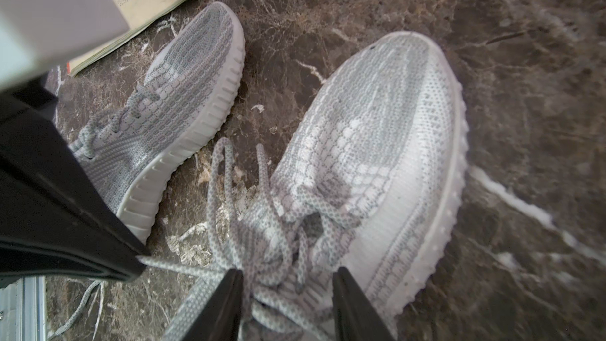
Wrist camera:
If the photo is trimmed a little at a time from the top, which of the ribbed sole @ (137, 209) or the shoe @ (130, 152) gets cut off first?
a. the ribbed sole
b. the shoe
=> b
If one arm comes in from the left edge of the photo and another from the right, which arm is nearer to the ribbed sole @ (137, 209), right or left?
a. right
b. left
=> b
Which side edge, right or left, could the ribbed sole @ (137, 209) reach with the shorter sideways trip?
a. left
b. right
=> a
